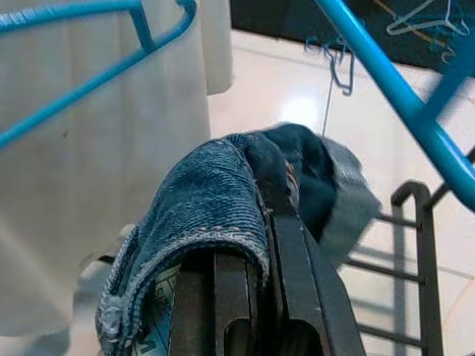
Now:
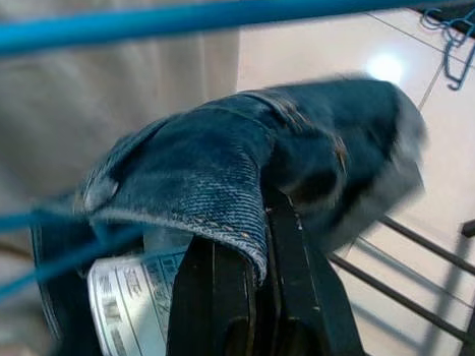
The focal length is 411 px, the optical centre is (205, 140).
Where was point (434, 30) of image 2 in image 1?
[318, 53]
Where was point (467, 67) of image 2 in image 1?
[352, 76]
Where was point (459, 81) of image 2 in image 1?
[349, 87]
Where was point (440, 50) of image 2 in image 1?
[328, 67]
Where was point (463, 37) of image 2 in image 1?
[341, 53]
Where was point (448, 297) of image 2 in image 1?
[399, 258]
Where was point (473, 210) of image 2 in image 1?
[394, 182]
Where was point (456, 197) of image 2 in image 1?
[378, 176]
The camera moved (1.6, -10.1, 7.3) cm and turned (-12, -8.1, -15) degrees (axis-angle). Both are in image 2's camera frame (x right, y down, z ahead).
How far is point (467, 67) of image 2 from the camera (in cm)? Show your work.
In image 1: (352, 76)
Lens distortion: small
Without the rotation = (352, 76) rotated by (12, 8.1, 15) degrees = (456, 31)
Parallax in y = 31 - 67 = -36 px
Pixels from centre = 31 - 140 = -109 px
Depth = (focal length * move down - pixels from centre * move ahead) / parallax = (411 * (-10.1) - (-109) * 7.3) / (-36) = (-4151.1 - (-795.7)) / (-36) = -3355.4 / (-36) = 93.2 cm
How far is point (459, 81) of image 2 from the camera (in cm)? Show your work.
In image 1: (349, 87)
Lens distortion: small
Without the rotation = (349, 87) rotated by (12, 8.1, 15) degrees = (448, 43)
Parallax in y = 43 - 81 = -38 px
Pixels from centre = 43 - 140 = -97 px
Depth = (focal length * move down - pixels from centre * move ahead) / parallax = (411 * (-10.1) - (-97) * 7.3) / (-38) = (-4151.1 - (-708.1)) / (-38) = -3443 / (-38) = 90.6 cm
